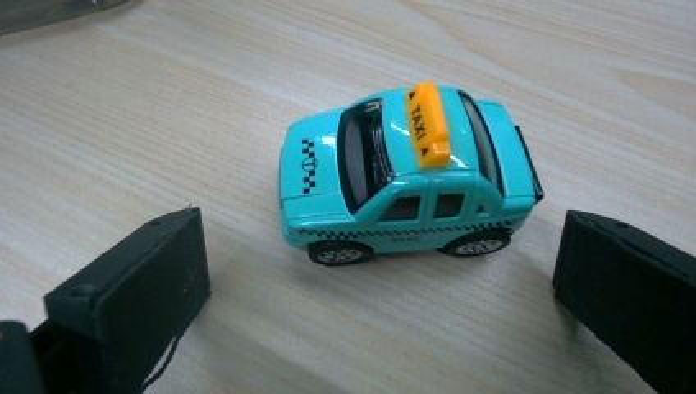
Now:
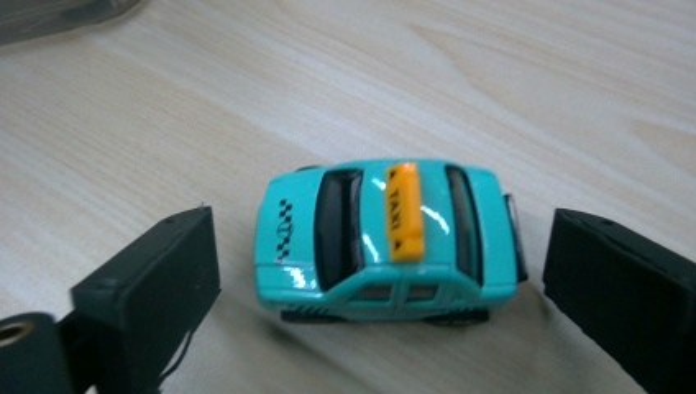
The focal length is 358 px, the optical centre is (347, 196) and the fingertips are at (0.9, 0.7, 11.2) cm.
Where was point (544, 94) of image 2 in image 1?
[534, 52]
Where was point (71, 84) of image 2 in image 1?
[79, 67]
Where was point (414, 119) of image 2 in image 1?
[415, 79]
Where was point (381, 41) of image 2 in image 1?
[378, 16]
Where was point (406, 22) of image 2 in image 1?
out of view
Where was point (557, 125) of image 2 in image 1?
[549, 78]
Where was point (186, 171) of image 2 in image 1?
[200, 138]
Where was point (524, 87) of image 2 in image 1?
[515, 48]
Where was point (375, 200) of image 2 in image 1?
[397, 120]
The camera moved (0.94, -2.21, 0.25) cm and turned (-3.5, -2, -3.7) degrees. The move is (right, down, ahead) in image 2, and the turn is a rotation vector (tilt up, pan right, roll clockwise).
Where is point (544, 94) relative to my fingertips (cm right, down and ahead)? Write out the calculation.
In image 1: (534, 52)
Lens distortion: small
Without the rotation = (534, 52) rotated by (3.5, 2, 3.7) degrees = (566, 36)
Shift in y = 36 - 94 = -58 px
Pixels from centre = 36 - 196 = -160 px
Depth = (focal length * move down - pixels from centre * move ahead) / shift = (358 * (-2.21) - (-160) * 0.25) / (-58) = (-791.18 - (-40)) / (-58) = -751.18 / (-58) = 13.0 cm
Right of the camera = (x - centre x) * depth / focal length = (544 - 347) * 13.0 / 358 = 7.2 cm
Down from the camera = (y - centre y) * depth / focal length = (94 - 196) * 13.0 / 358 = -3.7 cm
Offset = (right, down, depth) - fingertips = (7.2, -3.7, 13.0) - (0.9, 0.7, 11.2) = (6.3, -4.4, 1.8) cm
Between the fingers? no
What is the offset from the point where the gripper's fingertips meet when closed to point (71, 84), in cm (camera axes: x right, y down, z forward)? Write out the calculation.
In image 1: (79, 67)
Lens distortion: small
Without the rotation = (79, 67) rotated by (3.5, 2, 3.7) degrees = (101, 28)
Shift in y = 28 - 84 = -56 px
Pixels from centre = 28 - 196 = -168 px
Depth = (focal length * move down - pixels from centre * move ahead) / shift = (358 * (-2.21) - (-168) * 0.25) / (-56) = (-791.18 - (-42)) / (-56) = -749.18 / (-56) = 13.4 cm
Right of the camera = (x - centre x) * depth / focal length = (71 - 347) * 13.4 / 358 = -10.3 cm
Down from the camera = (y - centre y) * depth / focal length = (84 - 196) * 13.4 / 358 = -4.2 cm
Offset = (right, down, depth) - fingertips = (-10.3, -4.2, 13.4) - (0.9, 0.7, 11.2) = (-11.2, -4.9, 2.2) cm
Between the fingers? no
